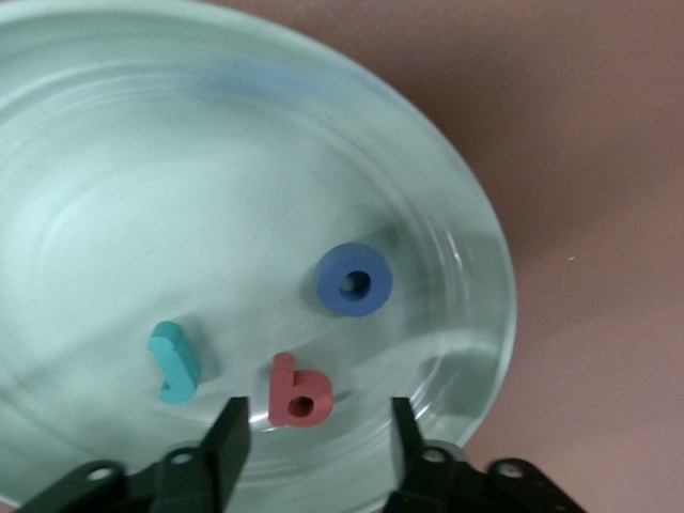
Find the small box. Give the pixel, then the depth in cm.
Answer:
I can't find the small box in this picture.
Estimate the camera's range to the spot at (145,390). Tell me briefly.
Answer:
Somewhere near 15.8 cm.
Distance between the spot at (393,25) and the green plate at pixel (160,191) please
Tell me briefly.
Answer:
Approximately 8.0 cm.
